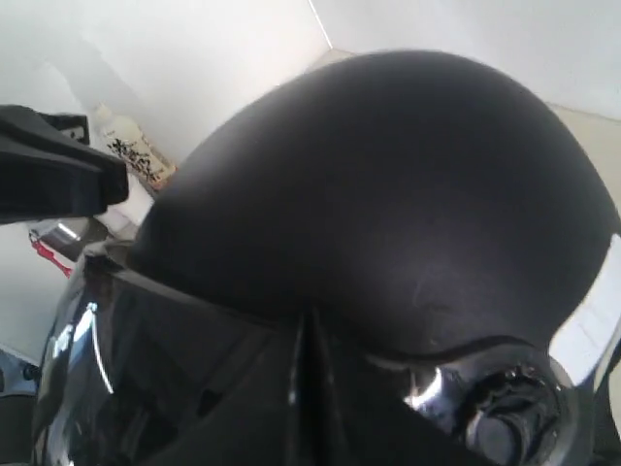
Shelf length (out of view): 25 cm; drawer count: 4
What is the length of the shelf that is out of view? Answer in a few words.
25 cm
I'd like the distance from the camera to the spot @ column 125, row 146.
0.769 m
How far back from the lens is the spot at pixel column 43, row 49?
0.681 m
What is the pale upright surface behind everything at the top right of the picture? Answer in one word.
Wall
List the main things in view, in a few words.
large black rounded object, white tube-like item with dark markings, black gripper parts, pale walls
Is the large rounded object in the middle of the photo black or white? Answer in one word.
Black
